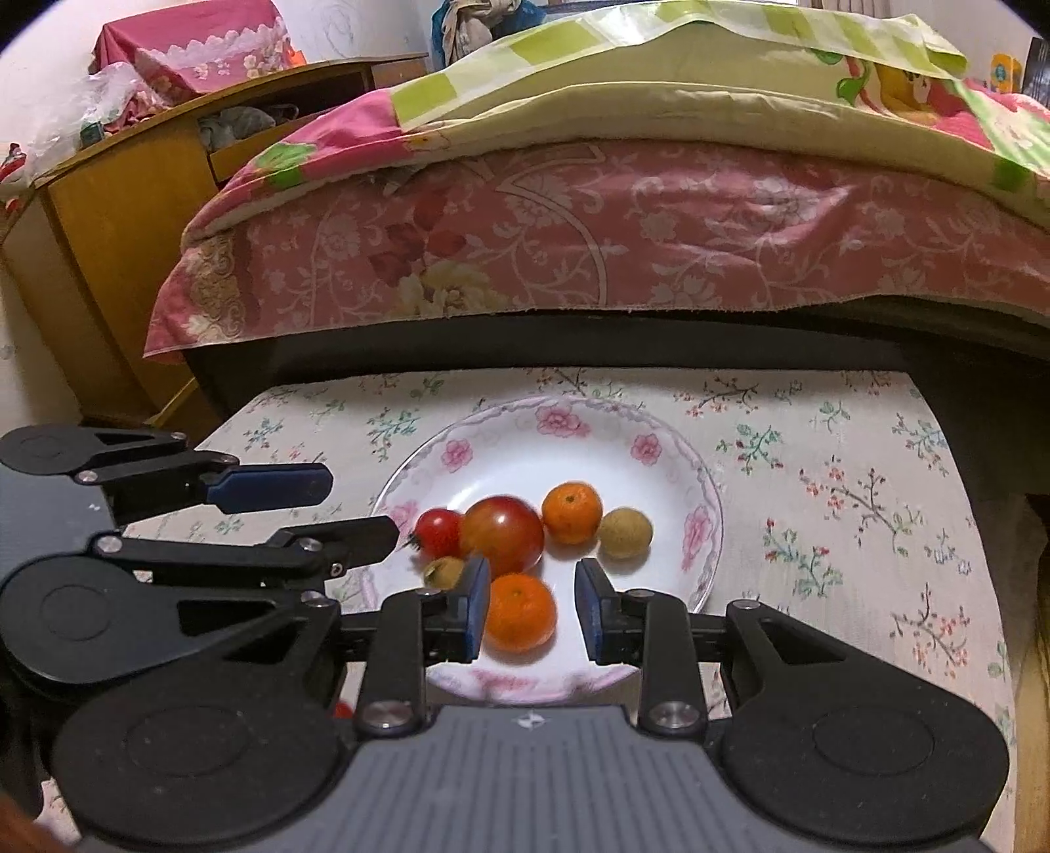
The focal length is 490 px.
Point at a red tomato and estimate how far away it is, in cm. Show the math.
Location: (435, 534)
Opposite edges: (433, 557), (436, 508)
Span in the image = sqrt((436 - 433)^2 + (557 - 508)^2) = 49 px
Physical span ≈ 2.5 cm
Distance from the camera = focal length * physical span / span in the image = 490 * 2.5 / 49 = 25.0 cm
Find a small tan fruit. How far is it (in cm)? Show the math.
Location: (625, 531)
Opposite edges: (597, 533), (652, 533)
Span in the image = 652 - 597 = 55 px
Physical span ≈ 2.6 cm
Distance from the camera = focal length * physical span / span in the image = 490 * 2.6 / 55 = 23.2 cm
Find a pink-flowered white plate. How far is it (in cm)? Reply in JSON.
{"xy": [526, 445], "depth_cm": 28.9}
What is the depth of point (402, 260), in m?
0.325
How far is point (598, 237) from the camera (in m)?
0.286
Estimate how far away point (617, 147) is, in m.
0.266
